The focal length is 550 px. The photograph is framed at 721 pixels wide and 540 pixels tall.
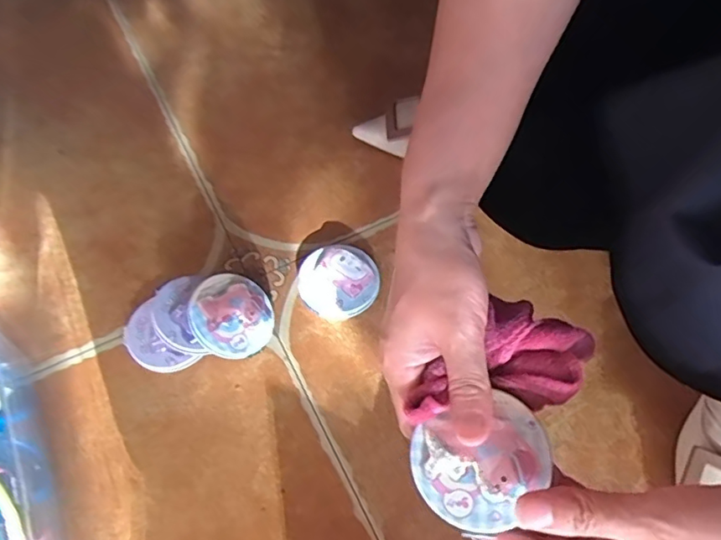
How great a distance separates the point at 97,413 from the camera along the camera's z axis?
0.437 meters

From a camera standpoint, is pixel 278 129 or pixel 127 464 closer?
pixel 127 464

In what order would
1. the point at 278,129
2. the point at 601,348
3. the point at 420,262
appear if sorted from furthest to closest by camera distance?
the point at 278,129, the point at 601,348, the point at 420,262

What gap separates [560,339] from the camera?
0.976 feet

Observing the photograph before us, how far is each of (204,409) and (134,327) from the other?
0.313 ft

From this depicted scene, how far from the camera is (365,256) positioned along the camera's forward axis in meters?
0.497

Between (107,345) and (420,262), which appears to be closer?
(420,262)

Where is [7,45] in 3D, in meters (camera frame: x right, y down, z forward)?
(-0.425, -0.270, 0.669)

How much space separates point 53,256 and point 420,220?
390mm

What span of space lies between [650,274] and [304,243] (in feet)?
1.028

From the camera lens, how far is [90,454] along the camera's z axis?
16.57 inches

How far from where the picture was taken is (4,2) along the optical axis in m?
0.766

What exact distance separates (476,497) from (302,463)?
0.569 ft

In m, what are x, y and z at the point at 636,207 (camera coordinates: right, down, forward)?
(0.146, -0.033, 0.293)

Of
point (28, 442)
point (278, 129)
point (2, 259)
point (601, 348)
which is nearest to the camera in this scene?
point (28, 442)

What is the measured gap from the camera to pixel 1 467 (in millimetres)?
359

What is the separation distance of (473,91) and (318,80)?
0.370 metres

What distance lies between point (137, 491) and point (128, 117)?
40.0 centimetres

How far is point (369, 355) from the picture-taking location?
45.8 cm

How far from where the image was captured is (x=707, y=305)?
24.7 centimetres

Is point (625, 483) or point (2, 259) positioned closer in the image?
point (625, 483)

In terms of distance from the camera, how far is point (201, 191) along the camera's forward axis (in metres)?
0.557

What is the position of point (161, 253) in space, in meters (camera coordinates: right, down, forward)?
(-0.184, -0.015, 0.512)
